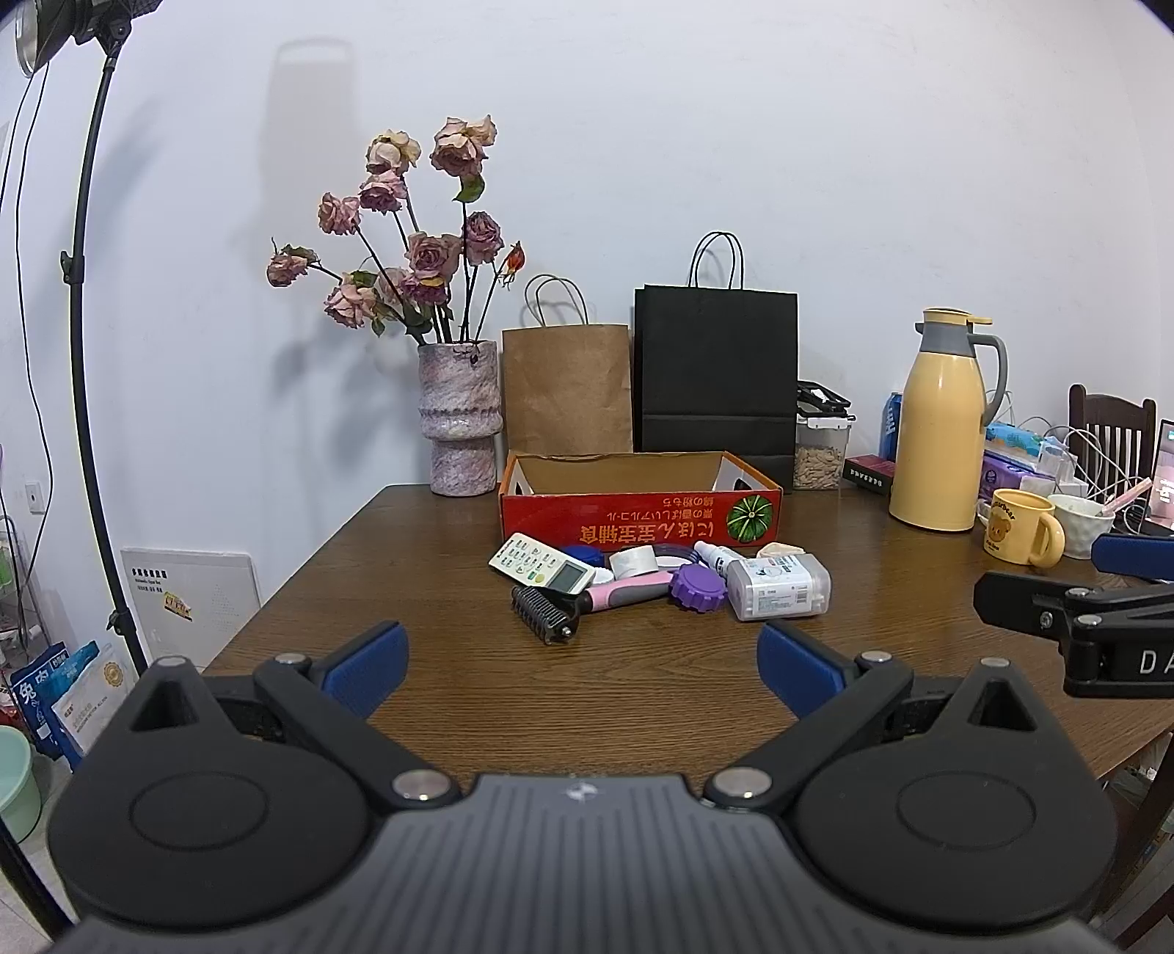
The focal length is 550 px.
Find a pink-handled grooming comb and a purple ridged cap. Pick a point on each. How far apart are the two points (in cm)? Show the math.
Pink-handled grooming comb: at (588, 598), depth ~ 48.2 cm
Purple ridged cap: at (695, 587), depth ~ 48.5 cm
Difference in the image plane ~ 9.8 cm
Depth difference = 48.5 - 48.2 = 0.3 cm
Straight-line distance = sqrt(difference in the image plane**2 + depth difference**2) = sqrt(9.8**2 + 0.3**2) = 9.8 cm
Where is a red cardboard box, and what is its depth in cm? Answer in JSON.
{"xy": [640, 506], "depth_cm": 61.5}
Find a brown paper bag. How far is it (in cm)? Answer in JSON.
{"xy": [567, 389], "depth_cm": 86.8}
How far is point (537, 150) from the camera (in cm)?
81.7
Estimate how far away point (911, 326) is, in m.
0.92
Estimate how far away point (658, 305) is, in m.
0.80
